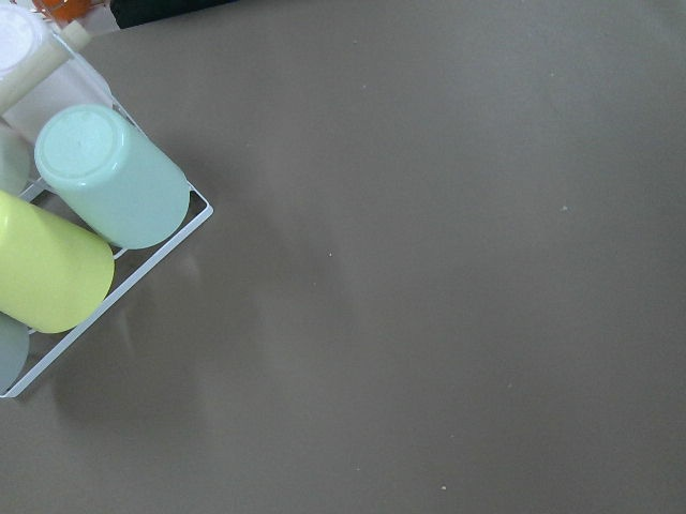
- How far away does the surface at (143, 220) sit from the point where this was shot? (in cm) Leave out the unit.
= 33.5
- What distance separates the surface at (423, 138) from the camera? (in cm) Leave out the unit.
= 46.1
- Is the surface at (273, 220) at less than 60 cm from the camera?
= yes
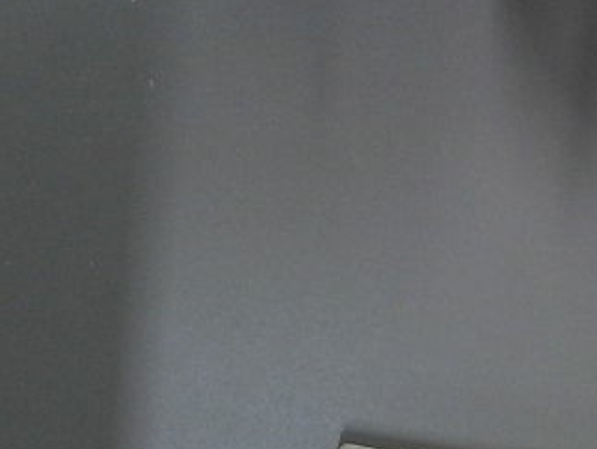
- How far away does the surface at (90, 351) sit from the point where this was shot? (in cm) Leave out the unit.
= 34.2
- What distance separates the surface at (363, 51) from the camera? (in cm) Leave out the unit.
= 32.9
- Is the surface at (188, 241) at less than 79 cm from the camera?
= yes
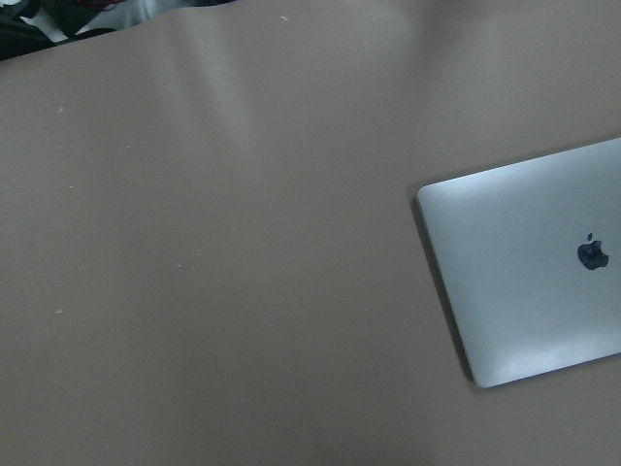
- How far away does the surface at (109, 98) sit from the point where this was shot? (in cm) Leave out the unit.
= 49.8
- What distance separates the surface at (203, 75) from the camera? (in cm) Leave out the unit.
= 50.1
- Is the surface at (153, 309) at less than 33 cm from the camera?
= no
